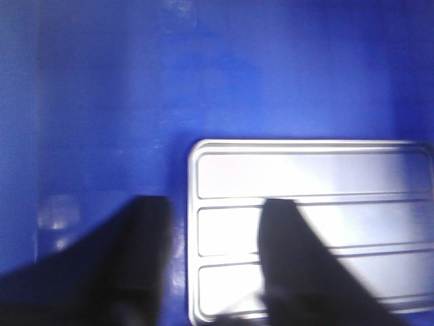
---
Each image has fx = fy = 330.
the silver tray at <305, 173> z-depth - 10 in
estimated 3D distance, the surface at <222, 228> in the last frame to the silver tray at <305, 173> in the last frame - 3 in
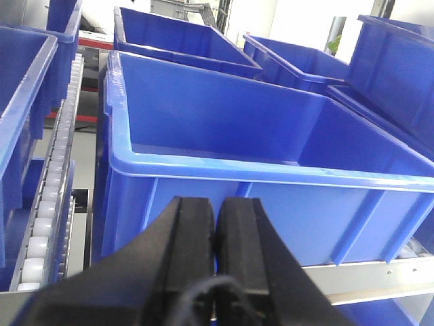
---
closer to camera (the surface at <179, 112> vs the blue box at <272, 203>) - The blue box at <272, 203>
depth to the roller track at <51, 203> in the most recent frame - 19 in
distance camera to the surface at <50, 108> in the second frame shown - 23 in
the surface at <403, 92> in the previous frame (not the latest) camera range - 12 in
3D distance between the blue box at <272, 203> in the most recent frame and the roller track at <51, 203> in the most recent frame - 12 in
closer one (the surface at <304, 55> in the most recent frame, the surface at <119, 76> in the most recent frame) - The surface at <119, 76> in the most recent frame
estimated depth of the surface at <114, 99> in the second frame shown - 16 in
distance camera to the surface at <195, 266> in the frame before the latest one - 10 in
